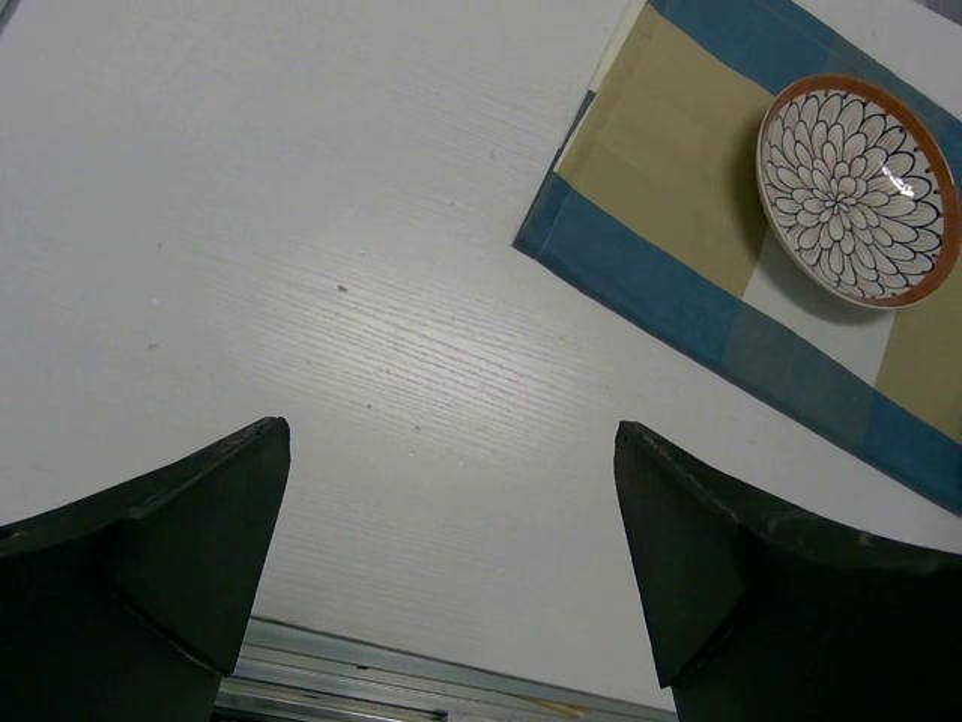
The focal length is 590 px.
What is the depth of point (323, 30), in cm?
42.4
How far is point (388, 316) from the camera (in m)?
0.396
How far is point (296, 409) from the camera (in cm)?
37.0
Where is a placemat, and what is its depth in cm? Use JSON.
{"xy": [647, 217], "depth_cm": 45.7}
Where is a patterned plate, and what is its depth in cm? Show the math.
Position in the image: (860, 194)
Edges: (802, 80), (913, 302)
Size in pixels = √((913 - 802)² + (302 - 80)²) = 248 px
Real size ≈ 20.6 cm
Depth = focal length × real size / size in pixels = 590 × 20.6 / 248 = 49.0 cm
